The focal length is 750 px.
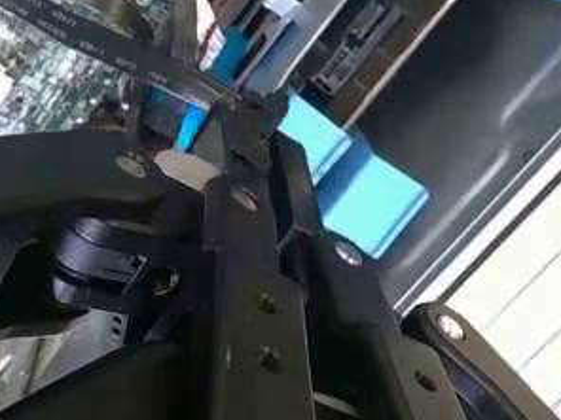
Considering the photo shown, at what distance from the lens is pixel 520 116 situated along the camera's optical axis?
23.8 centimetres

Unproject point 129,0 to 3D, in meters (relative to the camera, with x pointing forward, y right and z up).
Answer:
(0.312, -0.064, 0.089)

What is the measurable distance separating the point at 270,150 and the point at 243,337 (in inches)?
2.73

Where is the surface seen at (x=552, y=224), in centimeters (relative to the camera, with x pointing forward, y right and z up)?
(42.0, 14.8, -0.8)

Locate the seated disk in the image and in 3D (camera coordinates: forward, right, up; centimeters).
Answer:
(362, 193), at (21.7, 2.3, 0.5)

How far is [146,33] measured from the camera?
0.319m

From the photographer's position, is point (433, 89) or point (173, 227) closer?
point (173, 227)

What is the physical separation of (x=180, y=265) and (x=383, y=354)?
0.101 ft

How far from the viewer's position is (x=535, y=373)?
0.465 metres

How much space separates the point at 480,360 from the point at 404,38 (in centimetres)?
11.3

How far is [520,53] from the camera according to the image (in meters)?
0.256

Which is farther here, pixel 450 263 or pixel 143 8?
pixel 143 8

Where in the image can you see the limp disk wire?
(118, 53)

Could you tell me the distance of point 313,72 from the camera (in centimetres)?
20.6

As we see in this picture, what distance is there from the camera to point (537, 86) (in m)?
0.239

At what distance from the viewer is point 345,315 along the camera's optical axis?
109mm

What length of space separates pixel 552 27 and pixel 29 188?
0.204 metres

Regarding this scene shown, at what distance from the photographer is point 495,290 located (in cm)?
43.4

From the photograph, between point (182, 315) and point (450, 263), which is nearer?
point (182, 315)
